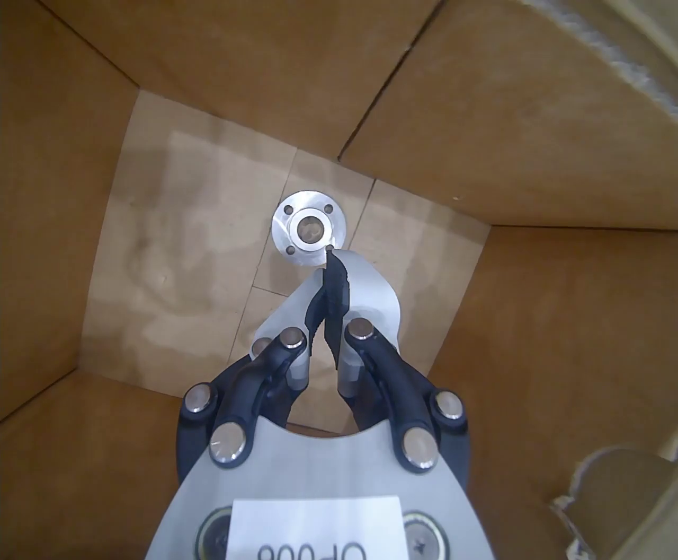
Prompt: Ranking pixel (109, 14) and pixel (317, 490) by distance from the camera, which comes out farther? Answer in a sentence.
Response: Of pixel (109, 14) and pixel (317, 490), the one sitting further away is pixel (109, 14).

Prompt: What distance separates pixel (185, 47) from the camera? Tell me briefly.
Response: The depth at pixel (185, 47) is 0.096 m.

Prompt: State how much farther from the camera pixel (224, 235) is than pixel (213, 11). Answer in a sentence.
Response: The front-to-back separation from pixel (213, 11) back to pixel (224, 235) is 0.117 m.

Prompt: How far is pixel (387, 217) from me, looking through this camera? Answer in a sentence.
Response: In this image, the depth of pixel (387, 217) is roughly 0.199 m.

Prompt: How far does the camera sit from pixel (158, 329)? Tell me briefly.
Response: Along the camera's viewing axis, pixel (158, 329) is 0.194 m out.

